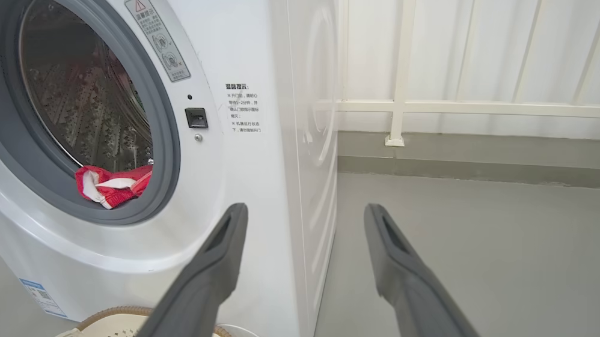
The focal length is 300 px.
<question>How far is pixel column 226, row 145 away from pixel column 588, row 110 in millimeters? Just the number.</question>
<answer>1319</answer>
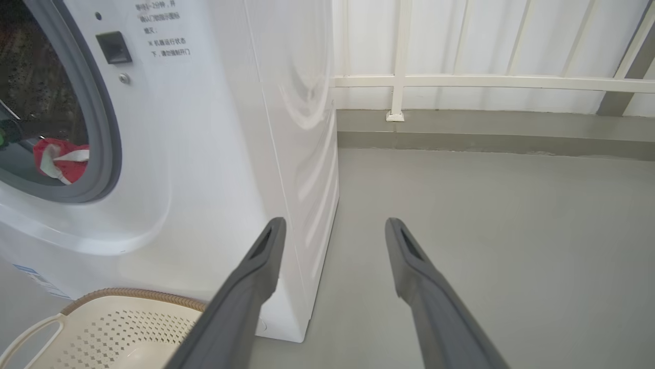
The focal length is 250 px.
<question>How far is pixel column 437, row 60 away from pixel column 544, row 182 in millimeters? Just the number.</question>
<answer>628</answer>
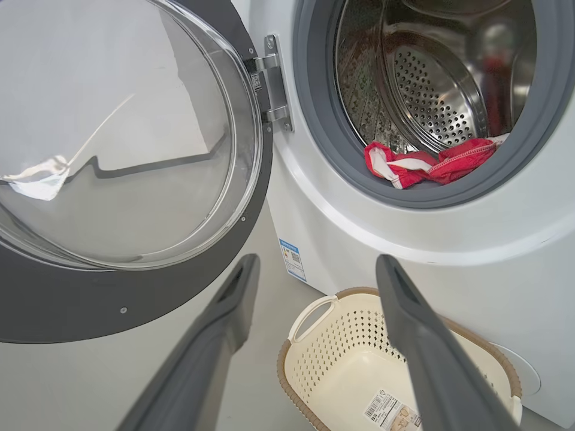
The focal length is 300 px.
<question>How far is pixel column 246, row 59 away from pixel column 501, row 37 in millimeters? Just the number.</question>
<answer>464</answer>
